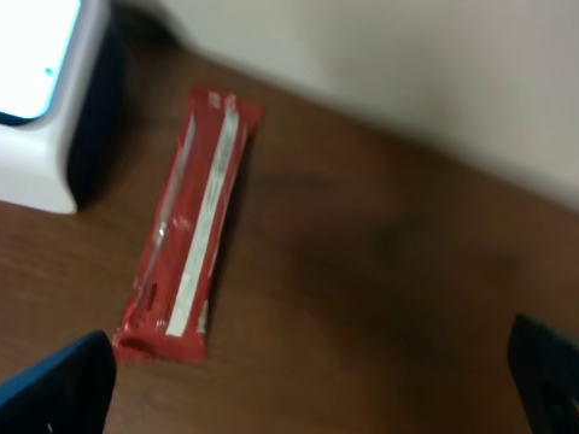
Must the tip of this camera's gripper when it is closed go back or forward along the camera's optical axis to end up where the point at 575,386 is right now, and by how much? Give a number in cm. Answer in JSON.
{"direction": "back", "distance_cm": 2.8}

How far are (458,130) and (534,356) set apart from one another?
0.221m

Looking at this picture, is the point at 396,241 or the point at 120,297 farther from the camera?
the point at 396,241

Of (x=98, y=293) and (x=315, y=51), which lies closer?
(x=98, y=293)

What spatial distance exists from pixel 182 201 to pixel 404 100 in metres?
0.160

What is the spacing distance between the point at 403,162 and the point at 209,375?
0.620 feet

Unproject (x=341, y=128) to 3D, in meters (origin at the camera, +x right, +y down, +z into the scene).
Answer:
(0.038, -0.064, 0.280)

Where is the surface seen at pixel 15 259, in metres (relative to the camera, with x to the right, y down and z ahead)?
(-0.154, 0.024, 0.223)

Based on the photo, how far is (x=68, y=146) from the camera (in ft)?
0.637

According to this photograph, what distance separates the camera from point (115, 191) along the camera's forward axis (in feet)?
0.799

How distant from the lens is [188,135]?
0.262 m

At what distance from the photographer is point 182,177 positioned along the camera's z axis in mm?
252

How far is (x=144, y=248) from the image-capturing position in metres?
0.235

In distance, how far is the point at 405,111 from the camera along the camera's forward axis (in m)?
0.268

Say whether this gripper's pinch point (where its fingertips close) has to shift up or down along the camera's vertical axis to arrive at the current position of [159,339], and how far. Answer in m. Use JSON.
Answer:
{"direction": "down", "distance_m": 0.034}

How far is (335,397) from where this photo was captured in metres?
0.224

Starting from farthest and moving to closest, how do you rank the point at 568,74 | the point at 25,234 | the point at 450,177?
the point at 450,177 → the point at 25,234 → the point at 568,74

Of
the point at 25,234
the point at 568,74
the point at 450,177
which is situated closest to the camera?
the point at 568,74

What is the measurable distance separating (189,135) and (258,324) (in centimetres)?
13.1

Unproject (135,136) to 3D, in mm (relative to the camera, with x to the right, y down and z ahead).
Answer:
(-100, -52, 257)

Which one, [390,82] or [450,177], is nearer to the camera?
[390,82]

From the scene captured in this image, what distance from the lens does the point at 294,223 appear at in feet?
0.832

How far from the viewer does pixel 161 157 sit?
0.836 ft

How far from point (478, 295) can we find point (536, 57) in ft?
0.483

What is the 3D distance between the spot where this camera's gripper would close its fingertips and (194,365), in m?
0.144

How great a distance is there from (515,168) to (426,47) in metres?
0.127

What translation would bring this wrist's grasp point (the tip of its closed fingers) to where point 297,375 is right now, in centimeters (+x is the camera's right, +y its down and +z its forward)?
(0.2, 5.7, 13.0)
